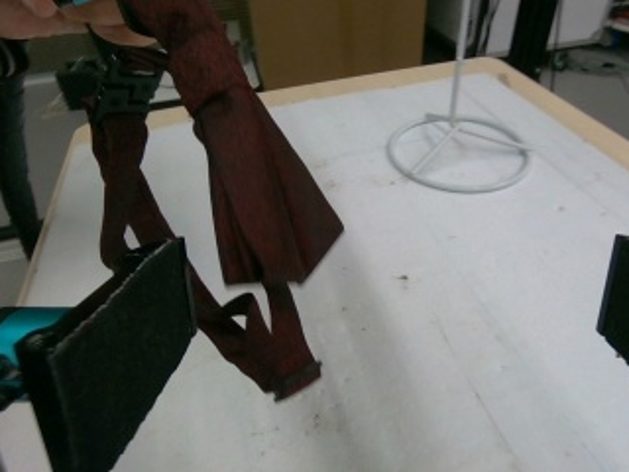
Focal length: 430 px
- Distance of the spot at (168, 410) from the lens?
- The depth is 246 millimetres.
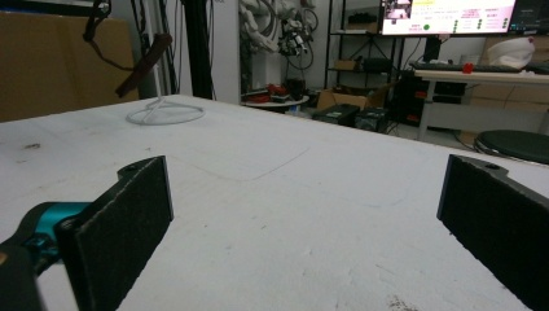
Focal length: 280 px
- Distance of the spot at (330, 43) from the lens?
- The depth is 3270 millimetres.
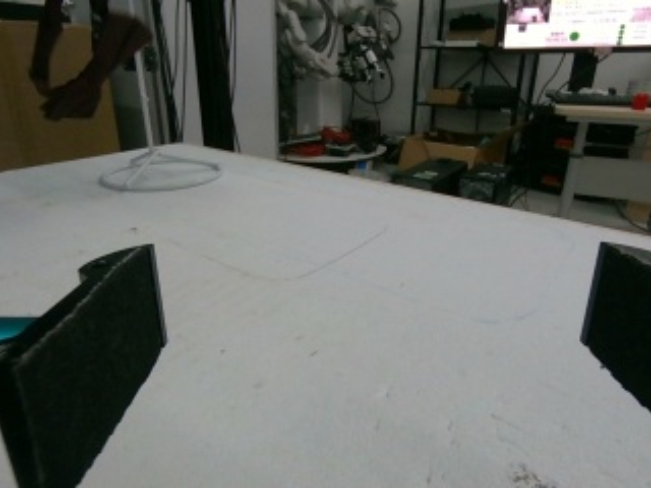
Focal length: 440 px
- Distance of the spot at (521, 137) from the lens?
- The depth is 2616 millimetres.
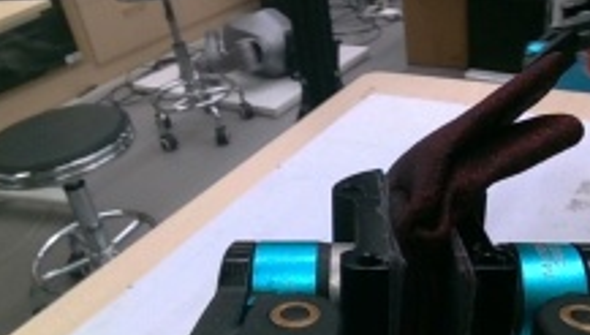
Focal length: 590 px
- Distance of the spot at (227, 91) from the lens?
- The depth is 2391 millimetres.
